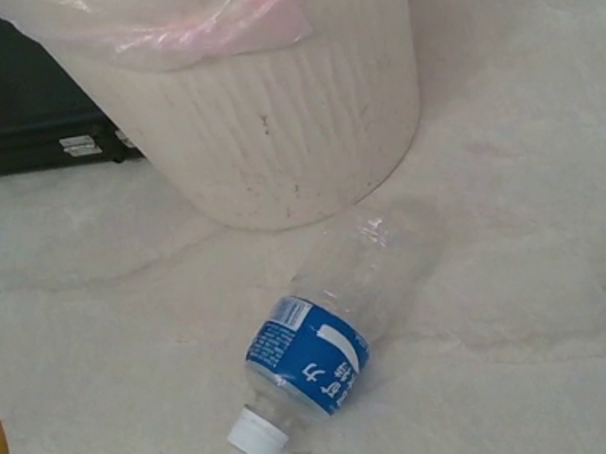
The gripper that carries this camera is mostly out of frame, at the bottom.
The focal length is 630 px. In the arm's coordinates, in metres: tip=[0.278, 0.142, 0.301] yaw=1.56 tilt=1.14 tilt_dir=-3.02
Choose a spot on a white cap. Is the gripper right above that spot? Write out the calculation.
White cap: at (255, 435)
Going straight down, the gripper lands: below the image
Offset right in the image ≈ -0.102 m
Offset up in the image ≈ 0.081 m
Image right, in the arm's axes = (cos(yaw), sin(yaw)) = (cos(1.56), sin(1.56)) = (0.011, 1.000)
Image up, in the arm's axes = (-sin(yaw), cos(yaw)) = (-1.000, 0.011)
Move = offset right · image right + offset up · image up = -0.102 · (0.011, 1.000) + 0.081 · (-1.000, 0.011) = (-0.082, -0.101) m
New position = tip + move = (0.278, 0.142) + (-0.082, -0.101) = (0.196, 0.041) m
Length of the move = √((-0.082)² + (-0.101)²) = 0.130 m
Lined up (within 0.02 m)? 0.130 ≥ 0.02, so no
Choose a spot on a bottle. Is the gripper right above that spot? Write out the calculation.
Bottle: at (307, 355)
Going straight down, the gripper lands: below the image
Offset right in the image ≈ -0.066 m
Offset up in the image ≈ 0.116 m
Image right, in the arm's axes = (cos(yaw), sin(yaw)) = (cos(1.56), sin(1.56)) = (0.011, 1.000)
Image up, in the arm's axes = (-sin(yaw), cos(yaw)) = (-1.000, 0.011)
Move = offset right · image right + offset up · image up = -0.066 · (0.011, 1.000) + 0.116 · (-1.000, 0.011) = (-0.117, -0.065) m
New position = tip + move = (0.278, 0.142) + (-0.117, -0.065) = (0.161, 0.077) m
Length of the move = √((-0.117)² + (-0.065)²) = 0.134 m
Lined up (within 0.02 m)? 0.134 ≥ 0.02, so no
